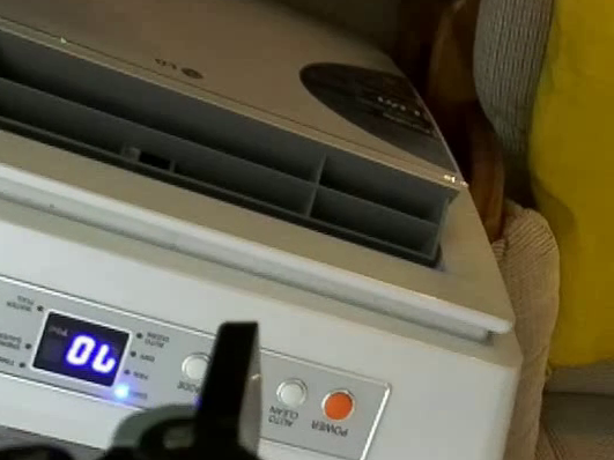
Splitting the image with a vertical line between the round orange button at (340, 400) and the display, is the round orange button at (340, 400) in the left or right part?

Right

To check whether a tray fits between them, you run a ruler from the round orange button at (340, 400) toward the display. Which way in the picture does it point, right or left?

Left

